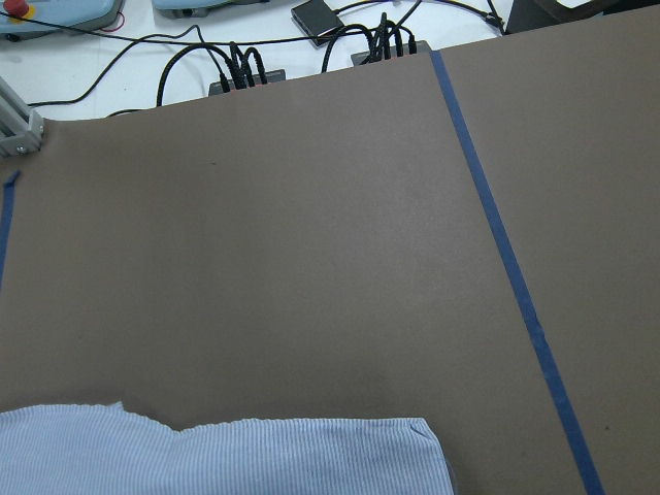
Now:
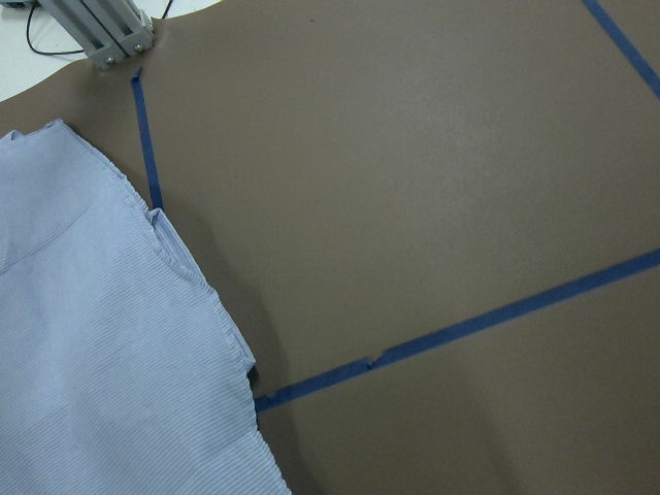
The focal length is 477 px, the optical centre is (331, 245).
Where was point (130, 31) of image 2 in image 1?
[12, 133]
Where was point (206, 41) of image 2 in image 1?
[98, 157]
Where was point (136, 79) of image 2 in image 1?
[10, 185]
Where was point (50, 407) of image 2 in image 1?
out of view
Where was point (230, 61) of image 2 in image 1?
[115, 188]
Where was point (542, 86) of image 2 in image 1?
[425, 306]
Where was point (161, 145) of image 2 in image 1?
[13, 273]
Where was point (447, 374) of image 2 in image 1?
out of view
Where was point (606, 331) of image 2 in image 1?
out of view
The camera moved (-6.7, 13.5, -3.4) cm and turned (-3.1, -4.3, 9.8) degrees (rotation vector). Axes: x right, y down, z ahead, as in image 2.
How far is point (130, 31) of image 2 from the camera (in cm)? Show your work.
In image 1: (12, 133)
Lens distortion: small
With the camera's turn undone = (12, 133) rotated by (3.1, 4.3, -9.8) degrees = (42, 163)
Shift in y = 163 - 31 = 132 px
Pixels from centre = 163 - 245 = -82 px
Depth = (focal length * move down - pixels from centre * move ahead) / shift = (477 * 13.5 - (-82) * (-3.4)) / 132 = (6439.5 - 278.8) / 132 = 6160.7 / 132 = 46.7 cm
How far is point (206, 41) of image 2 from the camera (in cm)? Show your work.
In image 1: (98, 157)
Lens distortion: small
With the camera's turn undone = (98, 157) rotated by (3.1, 4.3, -9.8) degrees = (126, 171)
Shift in y = 171 - 41 = 130 px
Pixels from centre = 171 - 245 = -74 px
Depth = (focal length * move down - pixels from centre * move ahead) / shift = (477 * 13.5 - (-74) * (-3.4)) / 130 = (6439.5 - 251.6) / 130 = 6187.9 / 130 = 47.6 cm
